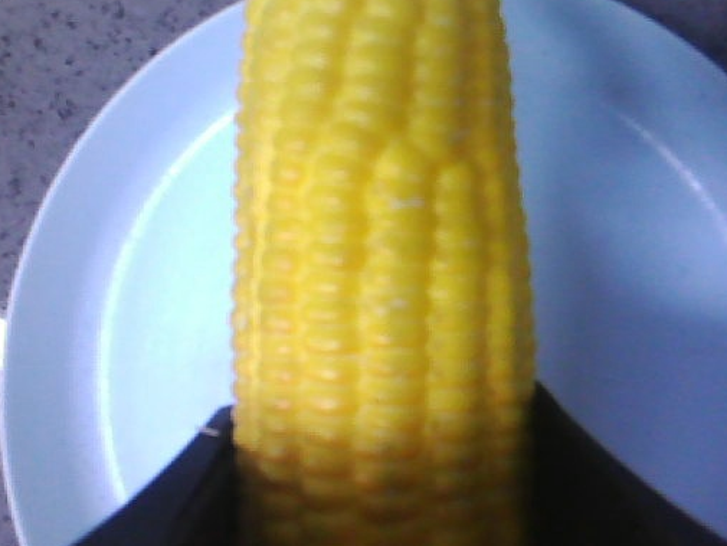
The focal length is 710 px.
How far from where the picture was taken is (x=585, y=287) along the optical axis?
15.3cm

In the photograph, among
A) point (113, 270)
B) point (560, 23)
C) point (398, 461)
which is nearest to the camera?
point (398, 461)

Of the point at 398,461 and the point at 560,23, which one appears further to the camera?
the point at 560,23

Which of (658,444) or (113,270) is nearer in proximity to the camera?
(658,444)

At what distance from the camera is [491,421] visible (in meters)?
0.09

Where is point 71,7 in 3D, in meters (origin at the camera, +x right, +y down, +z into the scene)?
(-0.080, -0.073, 0.197)

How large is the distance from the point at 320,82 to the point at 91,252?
10.7 centimetres

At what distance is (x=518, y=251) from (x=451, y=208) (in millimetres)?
14

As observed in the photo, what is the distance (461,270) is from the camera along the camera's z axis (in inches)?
3.66

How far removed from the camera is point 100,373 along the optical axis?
18.0 cm

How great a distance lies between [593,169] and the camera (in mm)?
153

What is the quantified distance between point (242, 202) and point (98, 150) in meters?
0.09

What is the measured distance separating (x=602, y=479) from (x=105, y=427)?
0.439 ft

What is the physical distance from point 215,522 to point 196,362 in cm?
10.2

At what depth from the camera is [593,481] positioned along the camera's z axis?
0.09m

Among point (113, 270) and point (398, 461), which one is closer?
point (398, 461)

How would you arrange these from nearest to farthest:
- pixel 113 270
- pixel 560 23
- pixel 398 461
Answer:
pixel 398 461 < pixel 560 23 < pixel 113 270

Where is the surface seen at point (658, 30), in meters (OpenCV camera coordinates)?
(0.057, -0.046, 0.135)

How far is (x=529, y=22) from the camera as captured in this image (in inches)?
5.86

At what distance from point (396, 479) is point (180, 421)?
0.10 meters

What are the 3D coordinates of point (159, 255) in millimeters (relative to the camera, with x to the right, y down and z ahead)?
(-52, -4, 183)

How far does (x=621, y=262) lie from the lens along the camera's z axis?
5.95 inches

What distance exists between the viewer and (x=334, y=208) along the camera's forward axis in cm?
9.1
